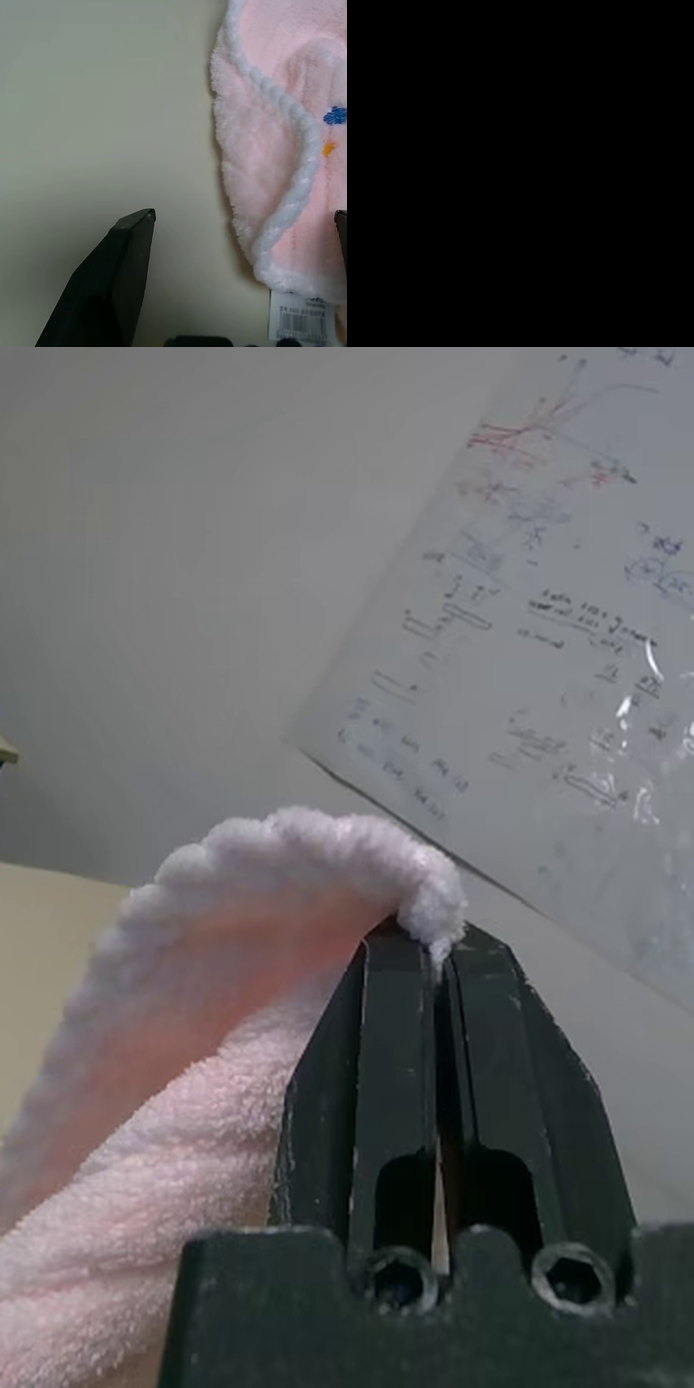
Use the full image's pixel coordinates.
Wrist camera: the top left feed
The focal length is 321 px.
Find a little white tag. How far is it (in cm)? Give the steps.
Pixel: (304, 319)
Endpoints: (269, 318), (335, 325)
Span in the image = sqrt((335 - 269)^2 + (325 - 318)^2) = 66 px
Physical span: about 2.5 cm
Distance from the camera = focal length * physical span / span in the image = 321 * 2.5 / 66 = 12.2 cm
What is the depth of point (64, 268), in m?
0.110
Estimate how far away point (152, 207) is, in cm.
12.8
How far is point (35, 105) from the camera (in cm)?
13.8
